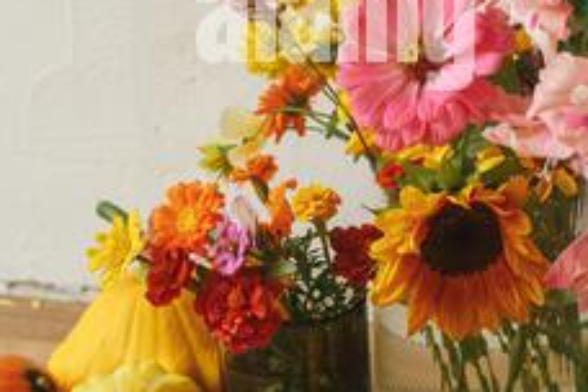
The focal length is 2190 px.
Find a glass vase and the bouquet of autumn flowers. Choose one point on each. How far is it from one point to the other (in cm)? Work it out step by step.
Glass vase: at (506, 380), depth ~ 125.8 cm
Bouquet of autumn flowers: at (241, 251), depth ~ 122.9 cm
Difference in the image plane ~ 17.0 cm
Depth difference = 125.8 - 122.9 = 2.9 cm
Total distance = sqrt(difference in the image plane**2 + depth difference**2) = sqrt(17.0**2 + 2.9**2) = 17.2 cm
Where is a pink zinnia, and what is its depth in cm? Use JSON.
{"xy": [424, 55], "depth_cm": 114.3}
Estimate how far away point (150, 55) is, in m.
1.536
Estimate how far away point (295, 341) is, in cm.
127.0
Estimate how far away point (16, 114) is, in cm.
159.3
